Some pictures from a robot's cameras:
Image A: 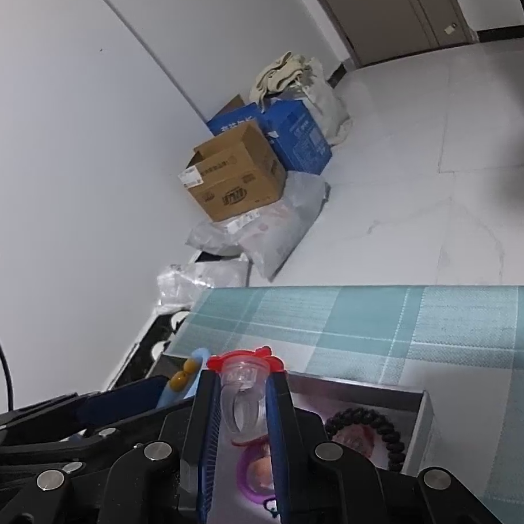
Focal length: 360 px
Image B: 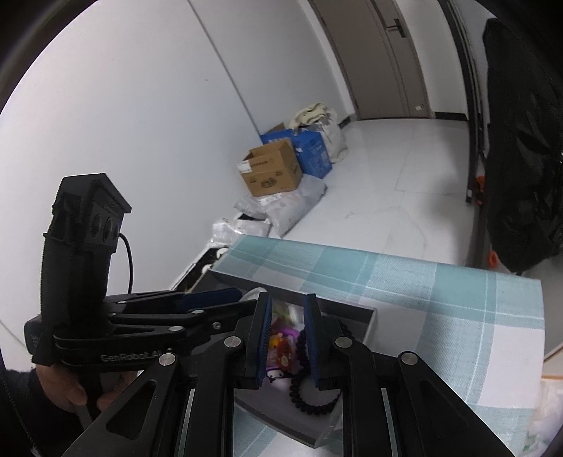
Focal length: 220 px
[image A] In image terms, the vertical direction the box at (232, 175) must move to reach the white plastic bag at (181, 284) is down.
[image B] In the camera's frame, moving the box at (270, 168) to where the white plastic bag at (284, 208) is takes 67 millimeters to the right, 198 millimeters down and 0 millimeters back.
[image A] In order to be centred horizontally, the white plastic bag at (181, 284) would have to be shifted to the right.
